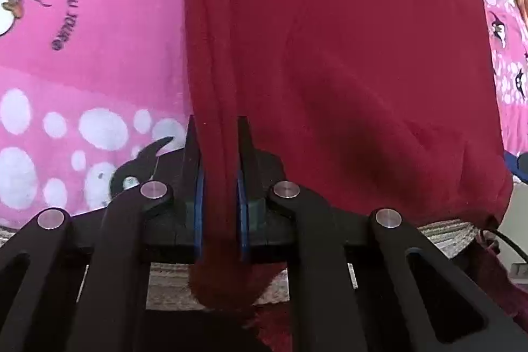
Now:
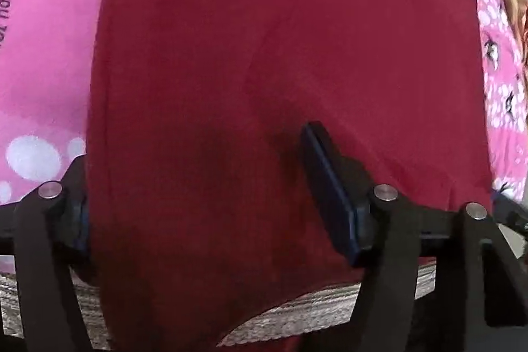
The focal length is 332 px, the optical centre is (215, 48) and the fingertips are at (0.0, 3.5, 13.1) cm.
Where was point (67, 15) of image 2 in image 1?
[130, 4]
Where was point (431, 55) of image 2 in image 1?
[439, 33]
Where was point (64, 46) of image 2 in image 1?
[130, 30]
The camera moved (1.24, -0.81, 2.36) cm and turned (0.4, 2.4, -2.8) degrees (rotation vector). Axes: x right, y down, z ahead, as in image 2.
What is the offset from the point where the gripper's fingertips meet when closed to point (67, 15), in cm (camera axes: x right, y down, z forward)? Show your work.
In image 1: (130, 4)
Lens distortion: too large to triangulate
Depth by eye ≈ 11.4 cm
Right of the camera ≈ -5.5 cm
Down from the camera ≈ -1.2 cm
From the fingertips = (right, down, depth) - fingertips = (-5.5, -1.2, 11.4) - (0.0, 3.5, 13.1) = (-5.5, -4.7, -1.7) cm
Between the fingers? no
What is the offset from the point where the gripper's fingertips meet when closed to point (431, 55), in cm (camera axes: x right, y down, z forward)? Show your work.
In image 1: (439, 33)
Lens distortion: too large to triangulate
Depth by eye ≈ 20.8 cm
Right of the camera ≈ 16.0 cm
Down from the camera ≈ 0.5 cm
From the fingertips = (right, down, depth) - fingertips = (16.0, 0.5, 20.8) - (0.0, 3.5, 13.1) = (16.0, -3.0, 7.7) cm
Between the fingers? no
